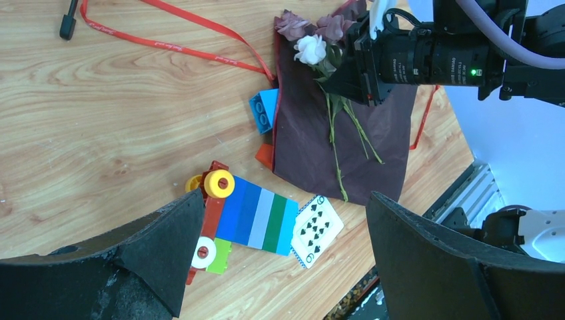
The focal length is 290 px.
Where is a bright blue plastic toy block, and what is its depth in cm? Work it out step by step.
Pixel: (264, 101)
Edge pixels: (264, 91), (264, 133)
Apparent size = 133 − 91 = 42 px
Physical size ≈ 5.4 cm
Depth = focal length × physical size / apparent size = 290 × 5.4 / 42 = 37.3 cm
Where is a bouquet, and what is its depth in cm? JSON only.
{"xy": [318, 38], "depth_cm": 39.4}
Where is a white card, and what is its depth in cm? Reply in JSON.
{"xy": [318, 226], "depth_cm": 39.7}
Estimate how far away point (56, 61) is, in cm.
27.0
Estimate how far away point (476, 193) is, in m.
0.663
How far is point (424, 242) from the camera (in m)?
0.087
